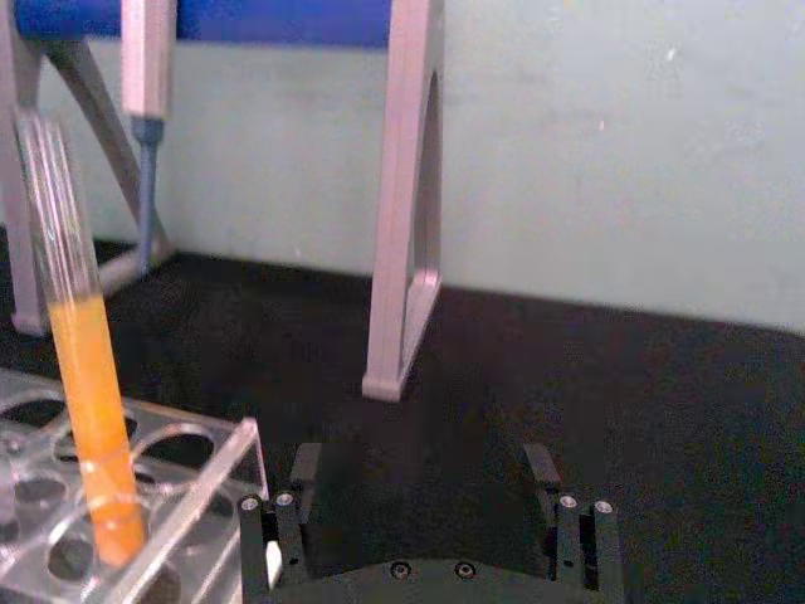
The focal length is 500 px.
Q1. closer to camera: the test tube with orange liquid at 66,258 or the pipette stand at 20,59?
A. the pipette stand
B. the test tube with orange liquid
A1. B.

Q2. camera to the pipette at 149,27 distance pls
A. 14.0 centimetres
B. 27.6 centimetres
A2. B.

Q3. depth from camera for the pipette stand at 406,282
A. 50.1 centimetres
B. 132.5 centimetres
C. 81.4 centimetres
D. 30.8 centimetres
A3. D.

